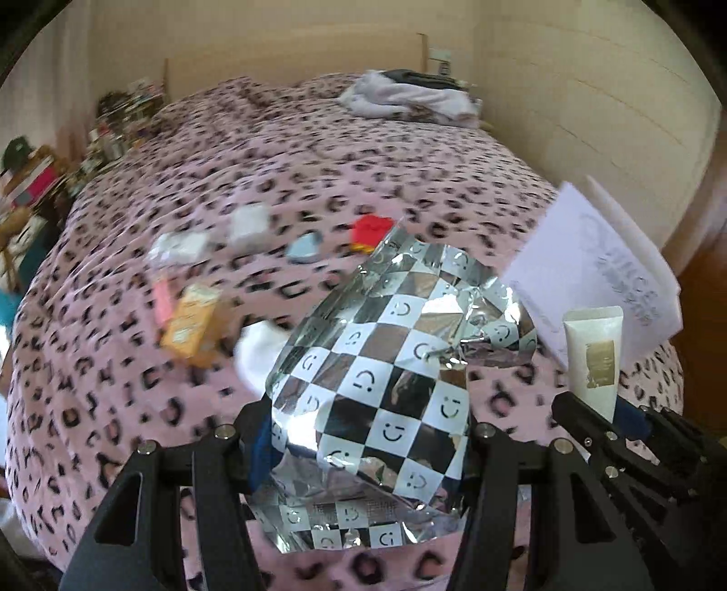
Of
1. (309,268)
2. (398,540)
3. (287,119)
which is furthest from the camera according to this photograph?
(287,119)

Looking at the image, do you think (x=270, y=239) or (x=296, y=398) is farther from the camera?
(x=270, y=239)

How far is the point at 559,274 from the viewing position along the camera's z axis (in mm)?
241

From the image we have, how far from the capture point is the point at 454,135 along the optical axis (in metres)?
0.79

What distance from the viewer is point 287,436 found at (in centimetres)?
7.7

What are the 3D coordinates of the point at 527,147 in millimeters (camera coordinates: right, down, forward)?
(995, -907, 1206)

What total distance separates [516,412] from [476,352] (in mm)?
237

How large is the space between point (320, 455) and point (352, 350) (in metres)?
0.03

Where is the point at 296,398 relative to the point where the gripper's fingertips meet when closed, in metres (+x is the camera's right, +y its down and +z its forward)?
(-0.018, -0.005, -0.049)

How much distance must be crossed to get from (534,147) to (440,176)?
117.9cm

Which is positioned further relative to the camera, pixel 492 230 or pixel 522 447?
pixel 492 230

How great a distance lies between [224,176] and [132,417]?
51.7 centimetres

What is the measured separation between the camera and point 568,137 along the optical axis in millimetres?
889

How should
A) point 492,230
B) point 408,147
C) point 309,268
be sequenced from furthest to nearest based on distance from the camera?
point 408,147 > point 492,230 > point 309,268

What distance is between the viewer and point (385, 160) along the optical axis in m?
0.57

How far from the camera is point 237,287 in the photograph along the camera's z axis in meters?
0.34

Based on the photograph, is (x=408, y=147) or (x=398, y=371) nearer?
(x=398, y=371)

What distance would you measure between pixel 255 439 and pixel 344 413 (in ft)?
0.10

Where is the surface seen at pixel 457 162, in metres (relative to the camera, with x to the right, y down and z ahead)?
(0.260, -0.359, 0.616)

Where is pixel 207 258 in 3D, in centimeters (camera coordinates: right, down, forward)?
(-22.0, -6.6, 37.0)

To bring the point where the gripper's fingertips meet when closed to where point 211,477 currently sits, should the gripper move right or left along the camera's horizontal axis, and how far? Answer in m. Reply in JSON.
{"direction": "left", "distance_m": 0.036}

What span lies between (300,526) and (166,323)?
30.3 cm

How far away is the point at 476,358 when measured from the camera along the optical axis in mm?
86

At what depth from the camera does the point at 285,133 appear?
659 mm

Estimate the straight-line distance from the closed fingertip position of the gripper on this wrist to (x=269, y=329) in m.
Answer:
0.14

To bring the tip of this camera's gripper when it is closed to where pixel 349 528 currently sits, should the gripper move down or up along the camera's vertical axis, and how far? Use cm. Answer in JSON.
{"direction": "down", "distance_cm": 4.2}

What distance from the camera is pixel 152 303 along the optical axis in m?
0.32
